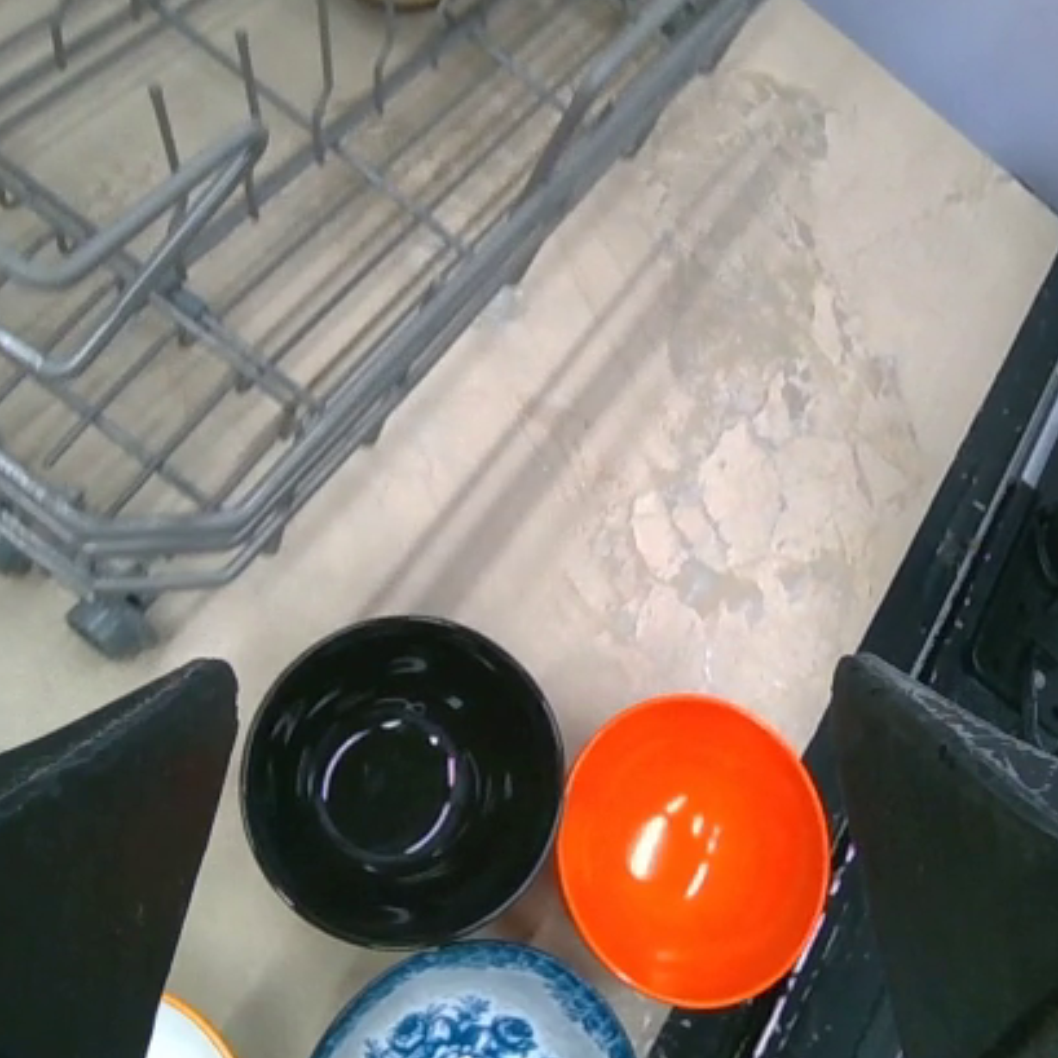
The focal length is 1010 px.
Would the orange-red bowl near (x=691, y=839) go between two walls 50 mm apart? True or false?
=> False.
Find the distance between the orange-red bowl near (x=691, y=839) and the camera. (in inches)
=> 16.1 in.
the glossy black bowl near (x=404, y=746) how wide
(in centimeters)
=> 11.1 cm.
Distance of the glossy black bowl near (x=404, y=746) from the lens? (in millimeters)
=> 392 mm.
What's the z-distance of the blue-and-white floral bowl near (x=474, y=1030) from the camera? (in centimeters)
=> 36.6 cm.
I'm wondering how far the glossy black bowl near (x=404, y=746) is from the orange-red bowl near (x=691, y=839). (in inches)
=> 4.8 in.
